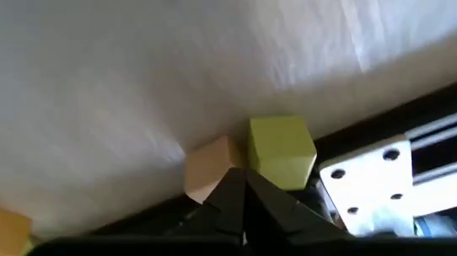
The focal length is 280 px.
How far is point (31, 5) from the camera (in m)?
0.10
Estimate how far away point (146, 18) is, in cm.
11.0
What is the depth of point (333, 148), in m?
0.16
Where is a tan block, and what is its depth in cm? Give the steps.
Location: (209, 165)
Edges: (183, 188), (234, 141)
Apparent span = √((234 - 183)² + (188 - 141)²) = 69 px
True span ≈ 3.9 cm
Depth = focal length × true span / apparent span = 280 × 3.9 / 69 = 15.8 cm
